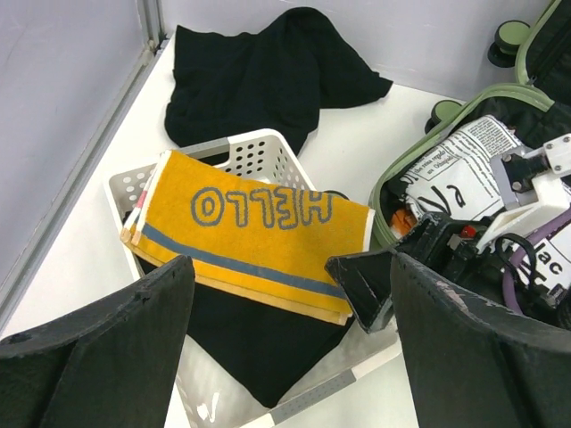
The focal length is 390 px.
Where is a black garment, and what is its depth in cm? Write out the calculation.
Location: (260, 79)
Opposite edges: (174, 72), (390, 85)
Apparent size = sqrt((390 - 174)^2 + (85 - 72)^2) = 216 px
Physical size ≈ 35.2 cm
Distance = focal length * physical size / apparent size = 390 * 35.2 / 216 = 63.6 cm
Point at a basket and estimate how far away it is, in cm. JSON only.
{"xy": [262, 160], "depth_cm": 50.4}
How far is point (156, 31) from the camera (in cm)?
69.5
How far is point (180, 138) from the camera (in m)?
0.53
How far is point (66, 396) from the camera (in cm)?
6.6
